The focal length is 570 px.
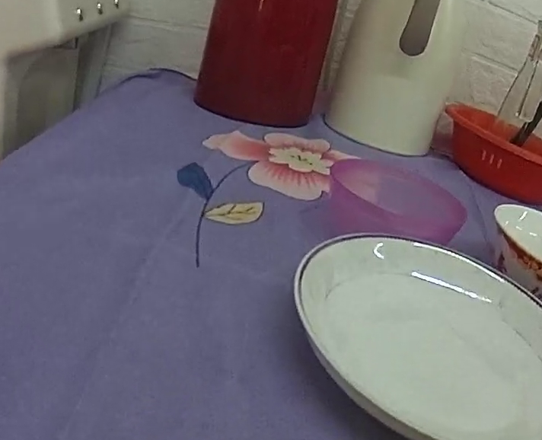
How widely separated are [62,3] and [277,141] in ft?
0.871

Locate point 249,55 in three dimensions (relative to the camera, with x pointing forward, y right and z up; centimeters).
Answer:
(58.9, -2.2, 17.7)

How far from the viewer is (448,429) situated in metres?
0.240

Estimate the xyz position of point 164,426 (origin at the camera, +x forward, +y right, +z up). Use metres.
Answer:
(0.213, -0.043, -0.081)

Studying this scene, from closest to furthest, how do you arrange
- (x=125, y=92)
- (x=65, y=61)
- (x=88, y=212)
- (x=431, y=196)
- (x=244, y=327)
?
1. (x=244, y=327)
2. (x=88, y=212)
3. (x=431, y=196)
4. (x=125, y=92)
5. (x=65, y=61)

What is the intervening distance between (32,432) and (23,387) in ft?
0.080

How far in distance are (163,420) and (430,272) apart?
0.200 metres

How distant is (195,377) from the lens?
242 mm

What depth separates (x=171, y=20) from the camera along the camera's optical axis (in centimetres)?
74.1

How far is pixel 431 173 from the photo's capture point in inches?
23.25

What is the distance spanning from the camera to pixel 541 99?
1.963ft

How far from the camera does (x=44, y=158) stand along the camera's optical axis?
0.408 m

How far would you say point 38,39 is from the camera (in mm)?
528

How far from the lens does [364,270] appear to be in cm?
33.1

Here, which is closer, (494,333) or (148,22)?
(494,333)

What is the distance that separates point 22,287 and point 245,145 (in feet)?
0.958

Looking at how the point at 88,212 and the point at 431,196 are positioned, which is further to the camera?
the point at 431,196

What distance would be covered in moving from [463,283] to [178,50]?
1.822 ft

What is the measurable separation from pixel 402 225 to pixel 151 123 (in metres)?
0.275

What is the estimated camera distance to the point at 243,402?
0.236m

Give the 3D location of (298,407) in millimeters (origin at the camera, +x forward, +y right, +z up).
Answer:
(240, 12, -82)

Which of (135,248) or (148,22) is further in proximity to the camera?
(148,22)

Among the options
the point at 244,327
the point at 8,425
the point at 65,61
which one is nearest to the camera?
the point at 8,425
